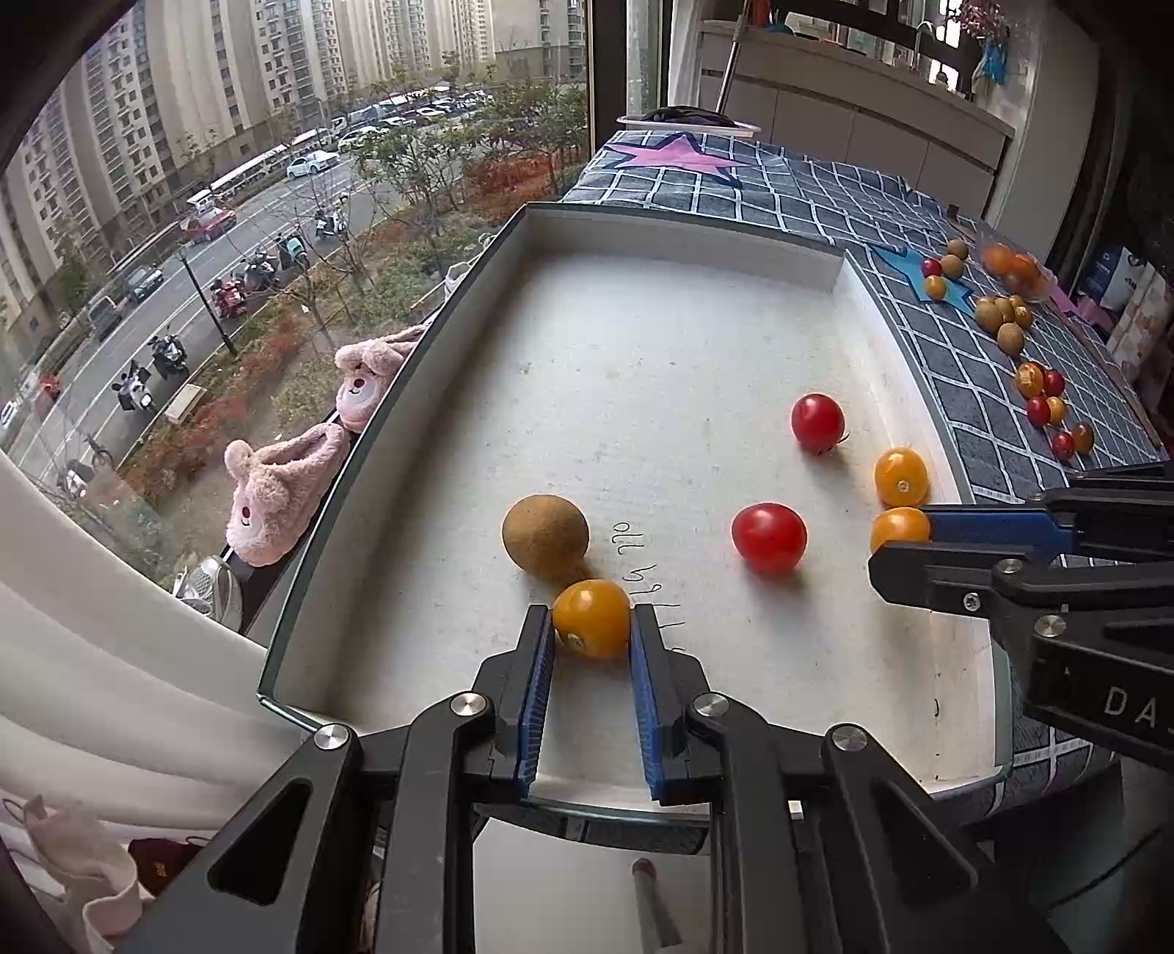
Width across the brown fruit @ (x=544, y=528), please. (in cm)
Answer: Around 2.5 cm
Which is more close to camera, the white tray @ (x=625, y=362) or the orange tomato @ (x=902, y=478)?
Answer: The orange tomato
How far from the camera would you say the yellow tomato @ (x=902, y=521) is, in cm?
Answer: Around 11.4 cm
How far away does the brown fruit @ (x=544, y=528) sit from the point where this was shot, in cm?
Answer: Around 12.5 cm
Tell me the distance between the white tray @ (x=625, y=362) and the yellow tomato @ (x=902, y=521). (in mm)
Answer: Around 132 mm
